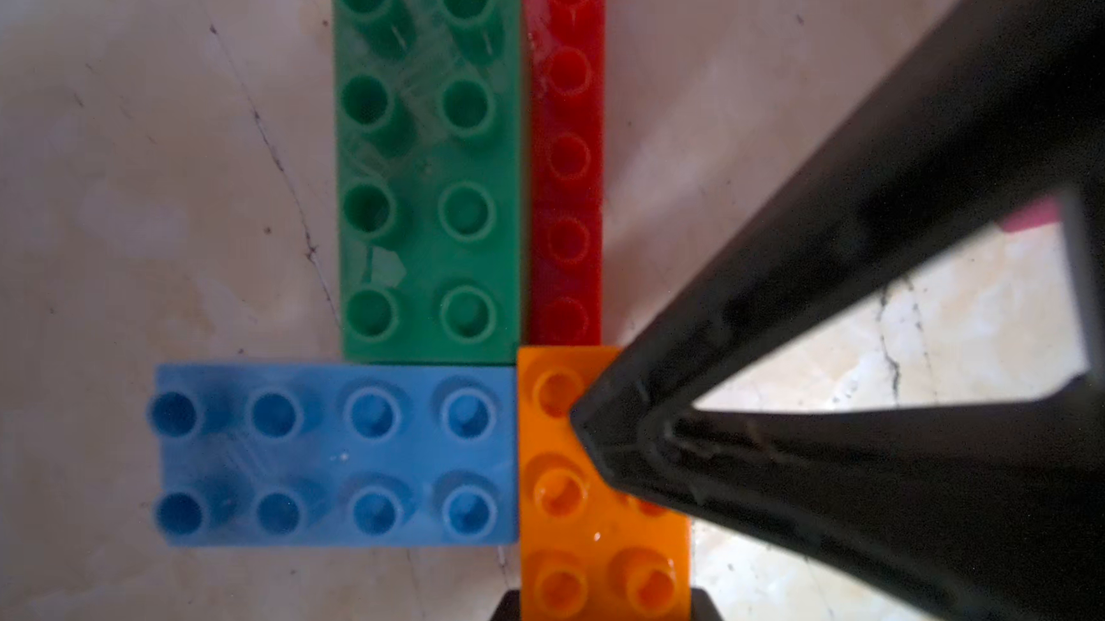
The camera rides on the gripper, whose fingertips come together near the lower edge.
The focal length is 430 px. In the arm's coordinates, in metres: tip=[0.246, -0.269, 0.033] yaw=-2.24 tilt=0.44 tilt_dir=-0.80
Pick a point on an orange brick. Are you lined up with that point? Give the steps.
Orange brick: at (601, 544)
Where the gripper would land: (601, 615)
Gap right in the image ≈ 0.000 m
Gap up in the image ≈ 0.021 m
Image right, in the arm's axes = (cos(yaw), sin(yaw)) = (cos(-2.24), sin(-2.24)) = (-0.620, -0.784)
Image up, in the arm's axes = (-sin(yaw), cos(yaw)) = (0.784, -0.620)
Move = gap right × image right + gap up × image up = 0.000 × (-0.620, -0.784) + 0.021 × (0.784, -0.620) = (0.016, -0.013) m
Goal = tip + move = (0.246, -0.269) + (0.016, -0.013) = (0.262, -0.282) m
Distance to move = √(0.016² + (-0.013)²) = 0.021 m
Lined up (within 0.02 m)? 0.021 ≥ 0.02, so no
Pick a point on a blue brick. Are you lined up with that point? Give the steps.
Blue brick: at (304, 454)
Where the gripper would land: (601, 615)
Gap right in the image ≈ -0.053 m
Gap up in the image ≈ 0.037 m
Image right, in the arm's axes = (cos(yaw), sin(yaw)) = (cos(-2.24), sin(-2.24)) = (-0.620, -0.784)
Image up, in the arm's axes = (-sin(yaw), cos(yaw)) = (0.784, -0.620)
Move = gap right × image right + gap up × image up = -0.053 × (-0.620, -0.784) + 0.037 × (0.784, -0.620) = (0.062, 0.019) m
Goal = tip + move = (0.246, -0.269) + (0.062, 0.019) = (0.308, -0.250) m
Distance to move = √(0.062² + 0.019²) = 0.065 m
Lined up (within 0.02 m)? 0.065 ≥ 0.02, so no
